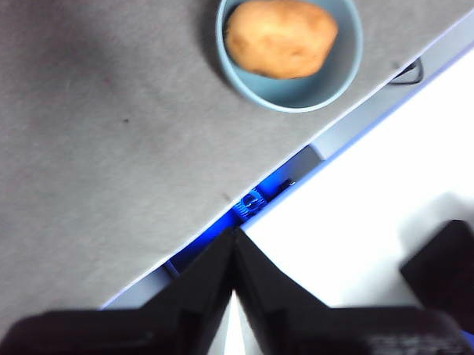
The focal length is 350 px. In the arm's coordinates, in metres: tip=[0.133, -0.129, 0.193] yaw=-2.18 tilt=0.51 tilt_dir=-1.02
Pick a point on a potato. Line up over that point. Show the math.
Potato: pixel (278, 38)
Spot straight below the gripper: (187, 225)
Offset right in the picture ≈ 0.065 m
Offset up in the picture ≈ 0.146 m
Picture right, in the arm's axes = (cos(yaw), sin(yaw)) = (cos(-2.18), sin(-2.18)) = (-0.572, -0.820)
Picture up, in the arm's axes = (-sin(yaw), cos(yaw)) = (0.820, -0.572)
Move = offset right × picture right + offset up × picture up = 0.065 × (-0.572, -0.820) + 0.146 × (0.820, -0.572) = (0.083, -0.137) m
Target = tip + move = (0.133, -0.129) + (0.083, -0.137) = (0.216, -0.266) m
Length of the move = √(0.083² + (-0.137)²) = 0.160 m
Lined up before the move (within 0.02 m)? 0.160 ≥ 0.02, so no
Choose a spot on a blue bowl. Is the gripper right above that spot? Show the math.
Blue bowl: pixel (309, 93)
Spot straight below the gripper: (187, 225)
Offset right in the picture ≈ 0.103 m
Offset up in the picture ≈ 0.113 m
Picture right, in the arm's axes = (cos(yaw), sin(yaw)) = (cos(-2.18), sin(-2.18)) = (-0.572, -0.820)
Picture up, in the arm's axes = (-sin(yaw), cos(yaw)) = (0.820, -0.572)
Move = offset right × picture right + offset up × picture up = 0.103 × (-0.572, -0.820) + 0.113 × (0.820, -0.572) = (0.034, -0.149) m
Target = tip + move = (0.133, -0.129) + (0.034, -0.149) = (0.167, -0.278) m
Length of the move = √(0.034² + (-0.149)²) = 0.153 m
Lined up (within 0.02 m)? 0.153 ≥ 0.02, so no
